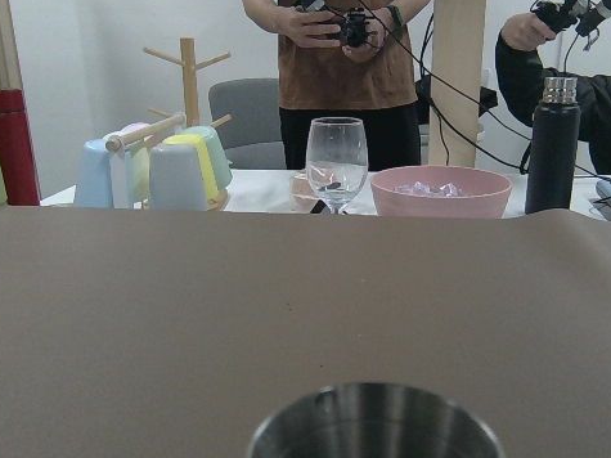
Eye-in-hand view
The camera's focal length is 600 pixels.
Point column 403, row 395 sits 0.130 meters from the camera.
Looking through the camera, point column 95, row 376 is about 0.359 meters away.
Of point column 412, row 239 and point column 242, row 391, the more remote from the camera is point column 412, row 239.
Point column 171, row 302 has a depth from the camera of 0.452 meters.
Relative to the camera, point column 308, row 106 sits at a depth of 1.563 meters.
